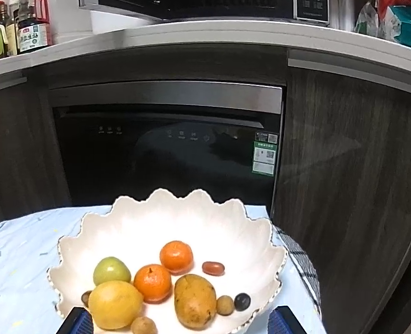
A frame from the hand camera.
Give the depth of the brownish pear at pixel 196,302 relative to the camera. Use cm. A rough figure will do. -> 28 centimeters
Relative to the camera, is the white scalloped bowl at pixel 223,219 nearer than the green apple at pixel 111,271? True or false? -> False
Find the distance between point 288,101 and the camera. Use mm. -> 502 millimeters
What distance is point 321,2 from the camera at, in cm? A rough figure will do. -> 56 centimeters
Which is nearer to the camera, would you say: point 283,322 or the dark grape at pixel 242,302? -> Point 283,322
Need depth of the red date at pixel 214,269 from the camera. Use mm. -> 363 millimeters
